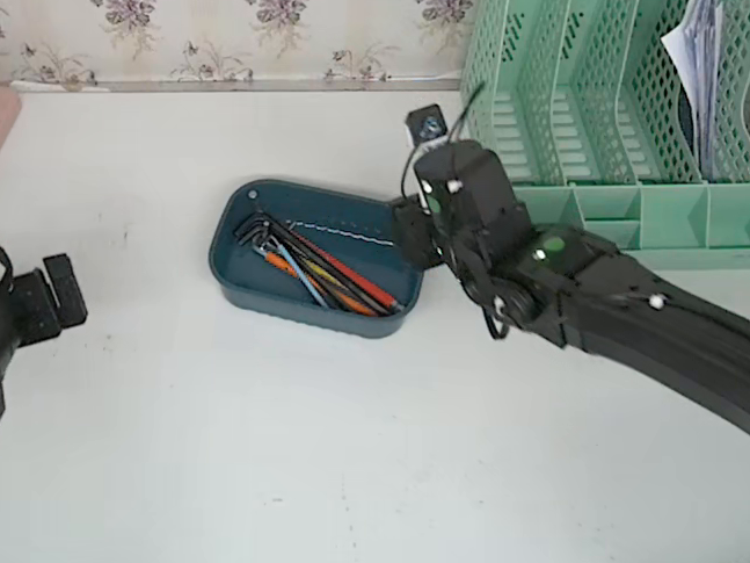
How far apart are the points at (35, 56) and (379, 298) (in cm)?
61.7
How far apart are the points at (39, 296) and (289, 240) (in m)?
0.362
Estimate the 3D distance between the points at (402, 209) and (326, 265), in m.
0.259
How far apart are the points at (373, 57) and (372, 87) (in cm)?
5.2
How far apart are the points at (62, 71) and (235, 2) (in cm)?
28.8
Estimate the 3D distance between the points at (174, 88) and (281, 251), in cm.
35.7
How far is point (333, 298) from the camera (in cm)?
99.2
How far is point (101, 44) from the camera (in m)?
1.222
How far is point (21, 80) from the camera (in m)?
1.261
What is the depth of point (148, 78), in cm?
126.1
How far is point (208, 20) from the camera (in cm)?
119.2
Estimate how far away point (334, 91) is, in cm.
127.0
